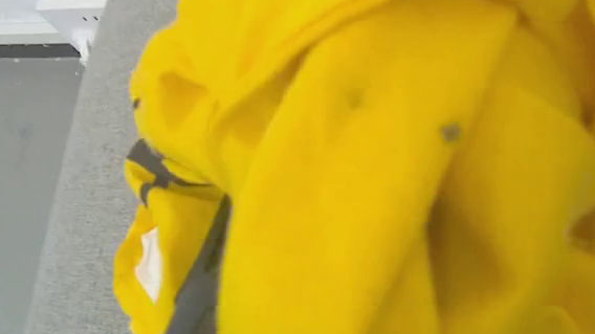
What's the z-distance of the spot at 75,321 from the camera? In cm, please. The depth is 24.0 cm.
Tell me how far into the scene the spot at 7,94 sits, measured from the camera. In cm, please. Maybe 73.8 cm.
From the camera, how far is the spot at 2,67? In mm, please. It's roughly 758 mm from the lens.
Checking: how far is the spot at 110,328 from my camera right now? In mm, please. It's roughly 229 mm from the lens.
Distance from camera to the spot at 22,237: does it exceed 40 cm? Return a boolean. true
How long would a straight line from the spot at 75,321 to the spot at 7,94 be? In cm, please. Straight line: 61.8 cm.
